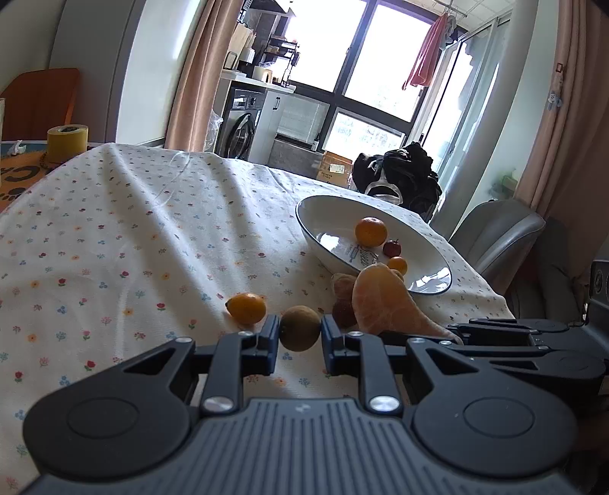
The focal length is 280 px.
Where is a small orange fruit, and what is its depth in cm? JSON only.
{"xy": [371, 231], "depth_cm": 35.8}
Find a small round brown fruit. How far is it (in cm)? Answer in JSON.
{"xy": [301, 323], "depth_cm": 14.9}
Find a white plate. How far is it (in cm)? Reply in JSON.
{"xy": [326, 219], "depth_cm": 37.6}
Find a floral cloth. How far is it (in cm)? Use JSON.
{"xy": [128, 251], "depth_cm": 22.1}
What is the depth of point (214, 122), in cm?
134.9
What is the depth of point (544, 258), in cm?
105.0
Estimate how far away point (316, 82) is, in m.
2.534
